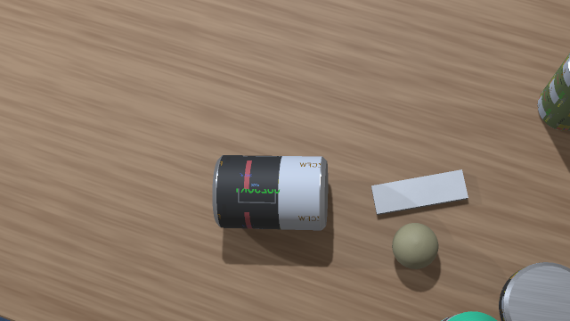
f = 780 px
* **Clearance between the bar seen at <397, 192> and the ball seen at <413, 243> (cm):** 2.0 cm
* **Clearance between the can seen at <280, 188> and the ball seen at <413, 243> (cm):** 6.8 cm
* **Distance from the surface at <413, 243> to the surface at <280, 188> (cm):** 13.9 cm
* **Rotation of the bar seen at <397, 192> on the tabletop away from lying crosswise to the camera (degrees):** 9°
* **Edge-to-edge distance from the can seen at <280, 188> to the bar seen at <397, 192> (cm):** 4.5 cm
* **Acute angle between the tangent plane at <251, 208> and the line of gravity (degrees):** 54°
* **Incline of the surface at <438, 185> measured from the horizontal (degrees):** 0°
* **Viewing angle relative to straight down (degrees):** 14°
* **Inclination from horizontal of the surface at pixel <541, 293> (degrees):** 0°
